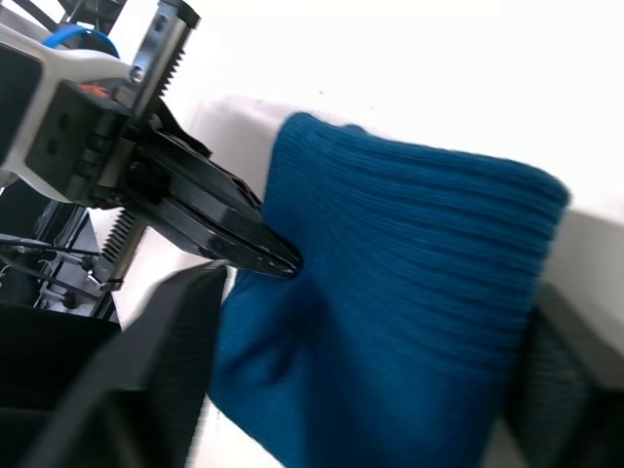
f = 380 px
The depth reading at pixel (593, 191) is eighty-six millimetres.
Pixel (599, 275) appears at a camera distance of eighty millimetres.
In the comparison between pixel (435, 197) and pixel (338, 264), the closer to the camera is pixel (435, 197).
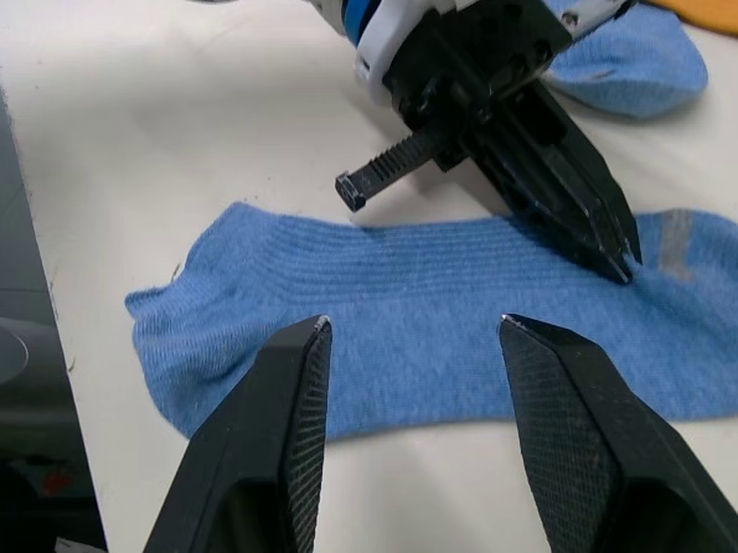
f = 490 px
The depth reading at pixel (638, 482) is fifty-five millimetres.
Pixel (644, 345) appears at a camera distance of one hundred forty-four millimetres.
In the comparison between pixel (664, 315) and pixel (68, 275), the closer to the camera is pixel (664, 315).
